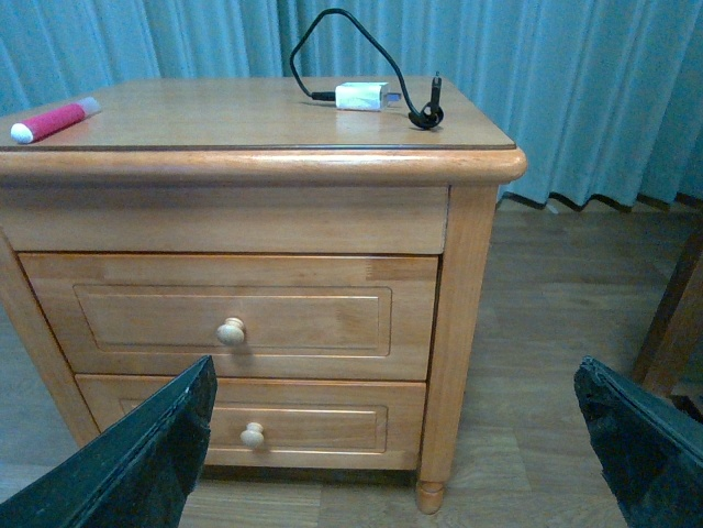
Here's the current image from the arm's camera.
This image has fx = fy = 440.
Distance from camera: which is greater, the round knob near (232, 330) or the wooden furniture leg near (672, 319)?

wooden furniture leg

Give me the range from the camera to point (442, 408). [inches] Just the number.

18.4

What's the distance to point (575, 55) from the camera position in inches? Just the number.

48.0

